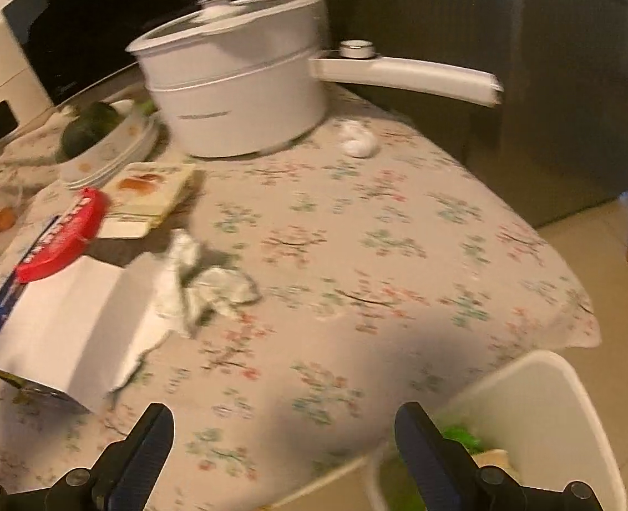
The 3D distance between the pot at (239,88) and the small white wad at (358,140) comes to 0.14 m.
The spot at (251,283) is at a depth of 0.27 m.
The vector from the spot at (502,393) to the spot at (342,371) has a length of 0.20 m.
